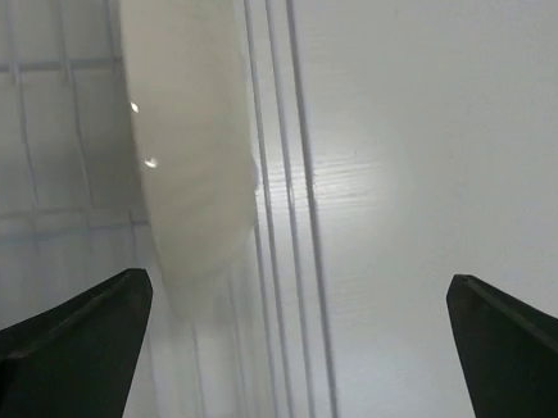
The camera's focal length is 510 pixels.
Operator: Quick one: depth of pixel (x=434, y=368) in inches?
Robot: about 16.6 in
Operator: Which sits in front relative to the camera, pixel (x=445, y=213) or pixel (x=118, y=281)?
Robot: pixel (x=118, y=281)
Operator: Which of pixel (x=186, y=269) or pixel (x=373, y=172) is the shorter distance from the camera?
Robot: pixel (x=186, y=269)
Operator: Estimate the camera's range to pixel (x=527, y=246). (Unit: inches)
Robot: about 17.6 in
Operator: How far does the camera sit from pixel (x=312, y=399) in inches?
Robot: about 15.5 in
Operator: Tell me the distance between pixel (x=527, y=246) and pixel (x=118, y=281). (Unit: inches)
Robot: about 16.2 in
